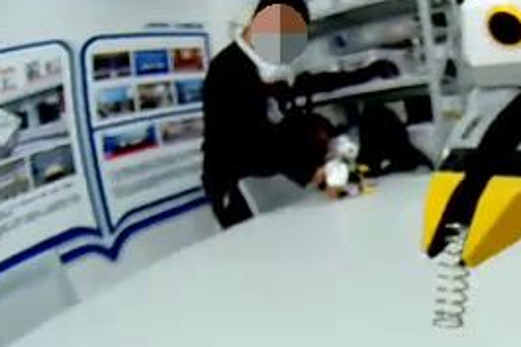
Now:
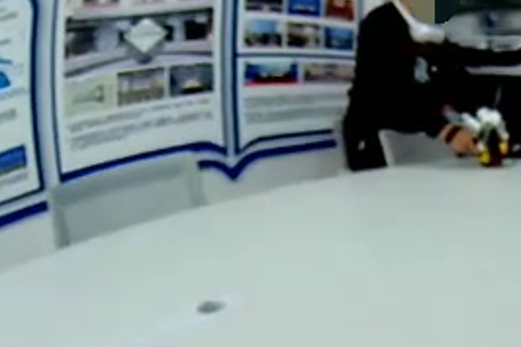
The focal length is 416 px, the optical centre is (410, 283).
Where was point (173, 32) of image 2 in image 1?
[27, 118]
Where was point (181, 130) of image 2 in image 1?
[52, 220]
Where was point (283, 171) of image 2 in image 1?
[159, 241]
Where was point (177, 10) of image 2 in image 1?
[27, 95]
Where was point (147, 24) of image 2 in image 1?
[2, 115]
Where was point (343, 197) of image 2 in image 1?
[208, 263]
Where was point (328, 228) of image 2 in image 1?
[191, 306]
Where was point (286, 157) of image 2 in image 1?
[161, 225]
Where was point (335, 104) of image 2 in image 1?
[198, 160]
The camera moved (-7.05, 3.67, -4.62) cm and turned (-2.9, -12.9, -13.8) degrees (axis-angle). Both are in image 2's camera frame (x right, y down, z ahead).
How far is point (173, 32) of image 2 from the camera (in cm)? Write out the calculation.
Same point in image 1: (27, 118)
Lens distortion: too large to triangulate
Depth by eye ≈ 157.7 cm
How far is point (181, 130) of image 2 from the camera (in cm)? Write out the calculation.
Same point in image 1: (52, 220)
Lens distortion: too large to triangulate
Depth by eye ≈ 183.4 cm
